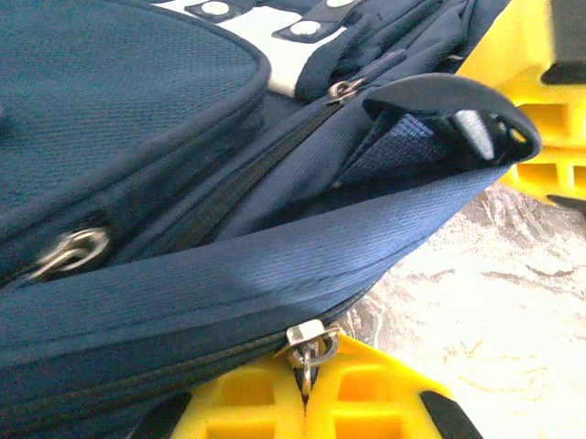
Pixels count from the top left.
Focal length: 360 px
1. At what distance from the camera does point (133, 322) appear (centimetres)?
roughly 5.5 cm
2. Find the distance between point (234, 360) and point (321, 253). [centimetres]
roughly 2.6 cm
3. Need depth of point (373, 383) from the camera. [centimetres]
roughly 7.0 cm
4. I'm wondering how far point (373, 383) is from point (484, 372). [centimetres]
roughly 17.0 cm
5. How far is point (324, 261) from where the picture was taken (centimetres)?
roughly 6.8 cm
6. Need the closer of point (321, 253) and point (315, 182) to the camera.
point (321, 253)
